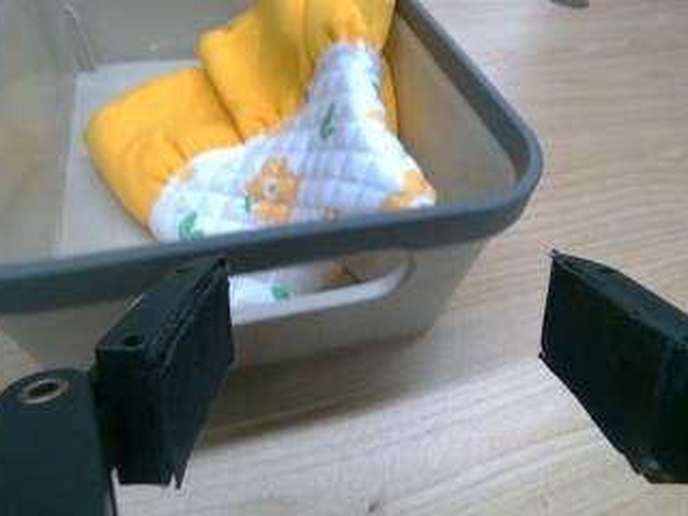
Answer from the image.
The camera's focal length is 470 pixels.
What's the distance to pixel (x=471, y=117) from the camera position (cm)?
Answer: 19.1 cm.
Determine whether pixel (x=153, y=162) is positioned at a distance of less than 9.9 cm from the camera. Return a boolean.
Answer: False
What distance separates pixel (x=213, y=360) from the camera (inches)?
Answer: 3.4 in.
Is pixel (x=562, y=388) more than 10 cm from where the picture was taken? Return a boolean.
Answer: True
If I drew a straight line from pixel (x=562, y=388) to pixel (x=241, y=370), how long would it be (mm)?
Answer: 139 mm.
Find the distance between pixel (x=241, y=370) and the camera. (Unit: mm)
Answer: 192 mm.
